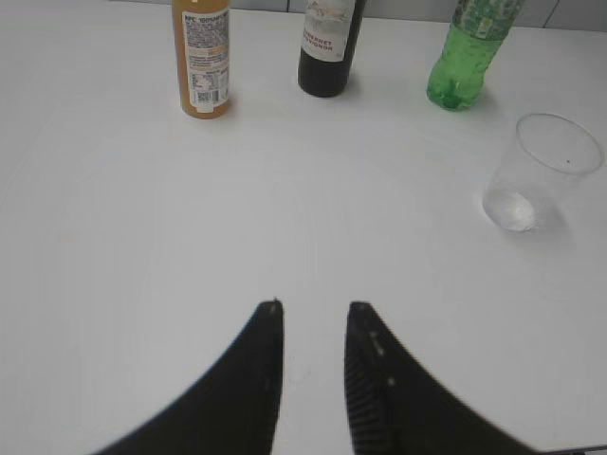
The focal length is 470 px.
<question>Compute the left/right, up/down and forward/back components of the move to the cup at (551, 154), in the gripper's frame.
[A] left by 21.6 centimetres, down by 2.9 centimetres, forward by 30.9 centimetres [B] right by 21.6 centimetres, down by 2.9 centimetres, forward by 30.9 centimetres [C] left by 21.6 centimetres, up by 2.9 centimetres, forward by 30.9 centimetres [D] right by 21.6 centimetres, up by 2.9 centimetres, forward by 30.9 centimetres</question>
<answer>[B]</answer>
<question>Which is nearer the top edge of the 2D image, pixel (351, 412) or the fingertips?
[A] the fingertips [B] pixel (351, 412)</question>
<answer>[A]</answer>
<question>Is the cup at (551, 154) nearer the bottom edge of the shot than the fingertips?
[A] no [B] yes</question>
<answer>[A]</answer>
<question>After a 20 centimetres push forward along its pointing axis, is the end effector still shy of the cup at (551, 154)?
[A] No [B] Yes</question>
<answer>[B]</answer>
